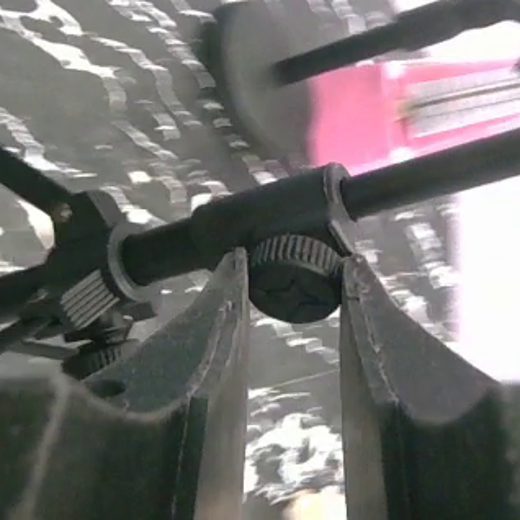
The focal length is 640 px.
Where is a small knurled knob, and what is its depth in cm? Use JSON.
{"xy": [293, 270], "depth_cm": 13.4}
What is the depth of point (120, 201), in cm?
31.8
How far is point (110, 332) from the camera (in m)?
0.190
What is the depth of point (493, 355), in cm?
65.0
